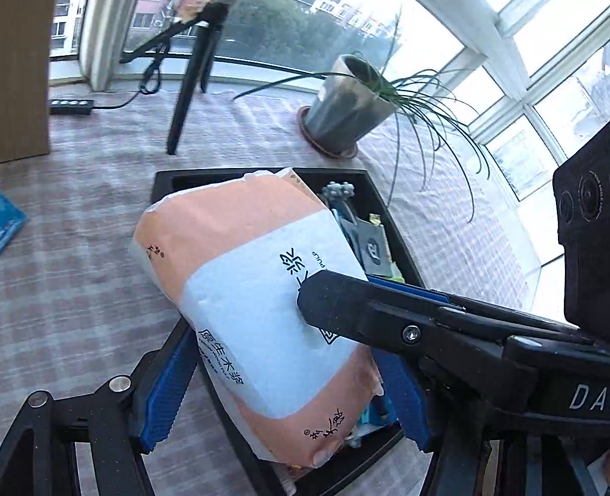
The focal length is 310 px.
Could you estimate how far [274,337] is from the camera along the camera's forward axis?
0.103 meters

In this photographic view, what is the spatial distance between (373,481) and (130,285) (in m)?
0.355

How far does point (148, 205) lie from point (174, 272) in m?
0.240

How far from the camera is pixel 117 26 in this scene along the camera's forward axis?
0.249 m

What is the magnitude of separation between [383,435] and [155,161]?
1.351 feet

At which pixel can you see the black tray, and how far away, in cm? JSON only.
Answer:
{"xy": [325, 492], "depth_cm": 21.6}

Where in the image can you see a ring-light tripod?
(193,73)

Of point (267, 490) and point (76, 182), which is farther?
point (76, 182)

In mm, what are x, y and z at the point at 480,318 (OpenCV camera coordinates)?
(46, 19, 70)

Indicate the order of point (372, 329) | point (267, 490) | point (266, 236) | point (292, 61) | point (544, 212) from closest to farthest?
point (372, 329), point (266, 236), point (267, 490), point (292, 61), point (544, 212)

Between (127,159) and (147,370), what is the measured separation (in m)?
0.307

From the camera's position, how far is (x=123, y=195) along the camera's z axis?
0.282 meters

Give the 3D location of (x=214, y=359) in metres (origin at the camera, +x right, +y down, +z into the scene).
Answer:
(-0.031, 0.039, 0.098)

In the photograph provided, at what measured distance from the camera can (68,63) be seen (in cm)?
27.4

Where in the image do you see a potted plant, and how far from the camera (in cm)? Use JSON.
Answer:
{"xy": [346, 109], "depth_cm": 43.7}

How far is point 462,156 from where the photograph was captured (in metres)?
1.068

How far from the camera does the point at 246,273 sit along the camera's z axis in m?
0.105

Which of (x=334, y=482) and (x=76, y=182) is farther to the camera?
(x=76, y=182)

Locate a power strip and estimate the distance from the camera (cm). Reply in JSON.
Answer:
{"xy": [71, 106], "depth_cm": 26.7}

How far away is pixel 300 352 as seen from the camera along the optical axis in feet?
0.351

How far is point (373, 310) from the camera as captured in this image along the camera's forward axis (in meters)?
0.089
